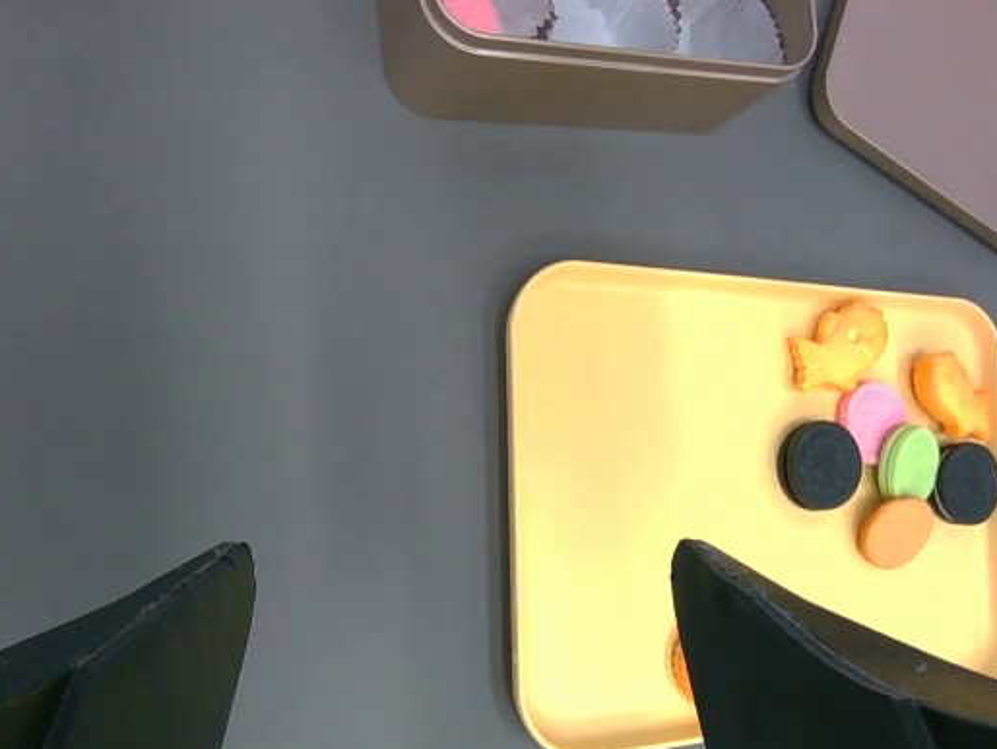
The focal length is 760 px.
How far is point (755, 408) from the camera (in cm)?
38.1
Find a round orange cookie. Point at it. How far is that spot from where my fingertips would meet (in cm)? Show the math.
Where the fingertips would meet: at (460, 560), depth ~ 14.9 cm
Round orange cookie: at (897, 530), depth ~ 39.4 cm
Forward = object depth - fingertip depth = 39.4 - 14.9 = 24.5 cm
Right of the fingertips ~ 23.1 cm
Down from the fingertips ~ 1.6 cm
Straight-line distance = sqrt(forward**2 + right**2 + down**2) = sqrt(24.5**2 + 23.1**2 + 1.6**2) = 33.7 cm
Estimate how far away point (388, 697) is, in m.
0.314
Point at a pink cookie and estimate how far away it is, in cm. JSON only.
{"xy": [869, 412], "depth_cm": 39.7}
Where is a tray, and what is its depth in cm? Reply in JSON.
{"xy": [654, 402], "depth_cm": 36.1}
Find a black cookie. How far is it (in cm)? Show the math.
Position in the image: (970, 480)
Edges: (959, 522), (978, 445)
Apparent size = sqrt((978 - 959)**2 + (522 - 445)**2) = 79 px
True size ~ 4.4 cm
Depth = focal length * true size / apparent size = 760 * 4.4 / 79 = 42.3 cm
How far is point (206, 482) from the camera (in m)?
0.293
